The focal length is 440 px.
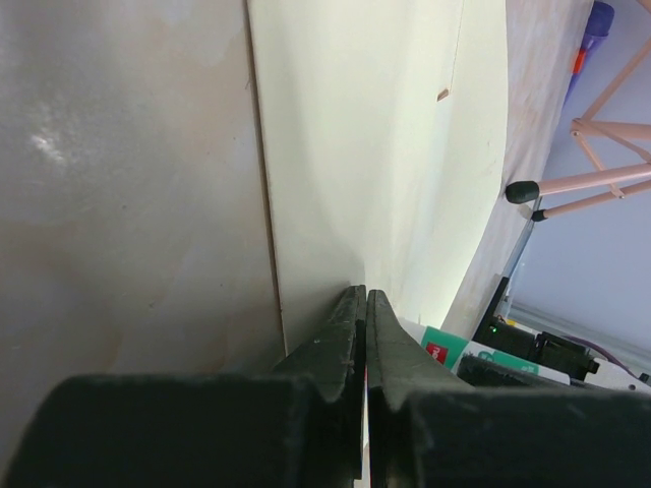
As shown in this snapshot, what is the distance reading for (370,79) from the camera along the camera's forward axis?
4.53 inches

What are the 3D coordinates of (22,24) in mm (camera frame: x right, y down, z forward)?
(-33, -24, 51)

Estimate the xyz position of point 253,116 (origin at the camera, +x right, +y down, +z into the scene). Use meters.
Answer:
(-0.014, -0.024, 0.085)

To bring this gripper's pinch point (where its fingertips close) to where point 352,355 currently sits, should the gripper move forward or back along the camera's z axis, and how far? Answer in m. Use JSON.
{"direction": "back", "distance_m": 0.059}

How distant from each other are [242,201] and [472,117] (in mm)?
153

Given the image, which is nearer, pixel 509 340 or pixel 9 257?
pixel 9 257

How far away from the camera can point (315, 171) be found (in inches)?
4.24

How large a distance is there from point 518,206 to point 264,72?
0.495 meters

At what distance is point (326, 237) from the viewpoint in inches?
4.82

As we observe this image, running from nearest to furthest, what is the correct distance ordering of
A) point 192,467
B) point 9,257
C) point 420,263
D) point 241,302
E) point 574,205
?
1. point 192,467
2. point 9,257
3. point 241,302
4. point 420,263
5. point 574,205

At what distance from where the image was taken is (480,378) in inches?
6.63

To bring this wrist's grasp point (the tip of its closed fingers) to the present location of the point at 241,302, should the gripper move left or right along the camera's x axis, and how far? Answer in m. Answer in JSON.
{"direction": "left", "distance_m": 0.032}

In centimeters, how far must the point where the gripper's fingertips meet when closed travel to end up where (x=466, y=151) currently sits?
11.0

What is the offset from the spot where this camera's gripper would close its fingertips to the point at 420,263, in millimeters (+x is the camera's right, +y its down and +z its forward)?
(33, -10, 60)

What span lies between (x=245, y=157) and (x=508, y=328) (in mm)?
554

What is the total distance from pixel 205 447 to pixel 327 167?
88 millimetres

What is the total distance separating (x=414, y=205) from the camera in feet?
0.573

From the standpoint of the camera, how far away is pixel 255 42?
7.9 centimetres

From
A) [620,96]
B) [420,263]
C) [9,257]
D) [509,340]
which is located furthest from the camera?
[620,96]

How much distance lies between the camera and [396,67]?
0.125 meters

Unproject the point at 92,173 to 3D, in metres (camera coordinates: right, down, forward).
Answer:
(-0.032, -0.010, 0.064)

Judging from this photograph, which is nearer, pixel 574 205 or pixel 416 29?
pixel 416 29

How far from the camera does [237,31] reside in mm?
76

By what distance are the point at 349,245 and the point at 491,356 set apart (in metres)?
0.085

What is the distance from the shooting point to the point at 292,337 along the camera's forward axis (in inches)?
4.93

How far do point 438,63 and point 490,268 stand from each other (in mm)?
369

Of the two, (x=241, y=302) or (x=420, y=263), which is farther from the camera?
(x=420, y=263)
